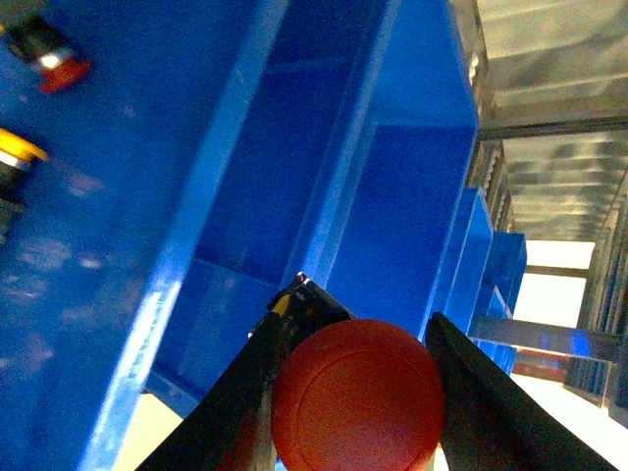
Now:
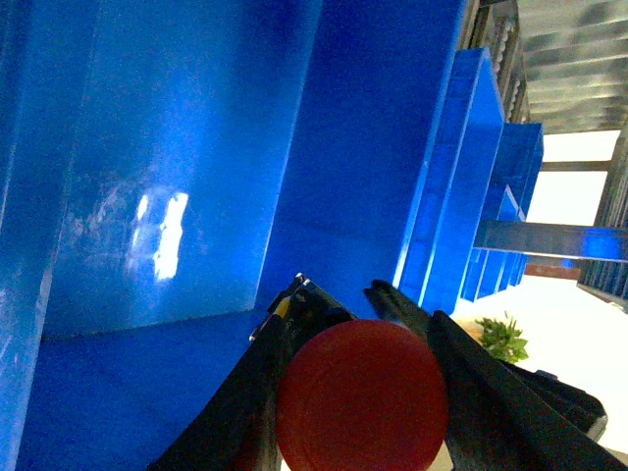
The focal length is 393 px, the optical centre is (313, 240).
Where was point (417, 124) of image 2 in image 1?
[435, 243]
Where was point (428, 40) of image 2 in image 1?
[443, 190]
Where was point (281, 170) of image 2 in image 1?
[333, 265]
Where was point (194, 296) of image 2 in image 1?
hidden
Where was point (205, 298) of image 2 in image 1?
hidden
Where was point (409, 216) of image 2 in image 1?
[427, 307]
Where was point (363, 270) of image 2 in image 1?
hidden
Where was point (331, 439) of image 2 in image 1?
moved
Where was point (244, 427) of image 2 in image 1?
on the gripper
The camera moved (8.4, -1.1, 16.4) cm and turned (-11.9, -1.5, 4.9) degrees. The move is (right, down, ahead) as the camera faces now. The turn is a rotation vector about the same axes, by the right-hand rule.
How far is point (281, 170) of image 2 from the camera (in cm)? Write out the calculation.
Same point in image 1: (333, 265)
Lens distortion: small
Corrected for the turn = (333, 265) rotated by (11.9, 1.5, -4.9) degrees = (342, 181)
Parallax in x = 342 - 281 = 61 px
Pixels from centre = 342 - 313 = 29 px
Depth = (focal length × move right - pixels from centre × move ahead) / parallax = (393 × 8.4 - 29 × 16.4) / 61 = (3301.2 - 475.6) / 61 = 2825.6 / 61 = 46.3 cm
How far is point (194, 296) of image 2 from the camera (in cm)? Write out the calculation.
Same point in image 1: hidden, so can't triangulate
Estimated depth ≈ 38.8 cm
